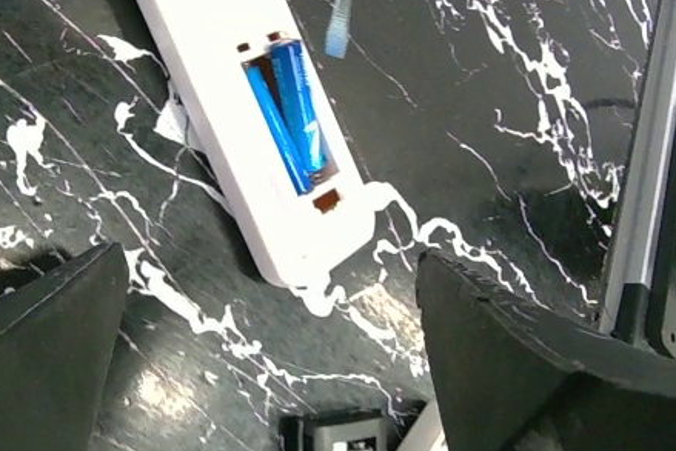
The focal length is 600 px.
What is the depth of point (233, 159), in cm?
18.3
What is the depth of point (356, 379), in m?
0.22
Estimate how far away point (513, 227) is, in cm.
29.5
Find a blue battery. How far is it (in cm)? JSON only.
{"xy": [288, 59], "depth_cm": 19.0}
